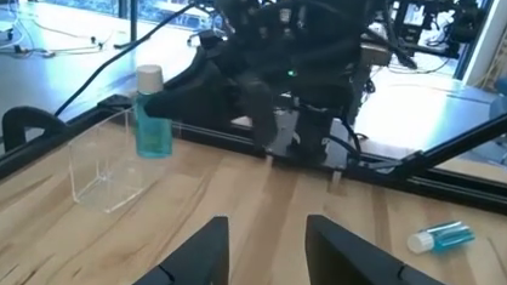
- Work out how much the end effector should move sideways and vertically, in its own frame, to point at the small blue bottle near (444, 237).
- Right 0.242 m and down 0.191 m.
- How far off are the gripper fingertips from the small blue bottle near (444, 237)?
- About 0.443 m.
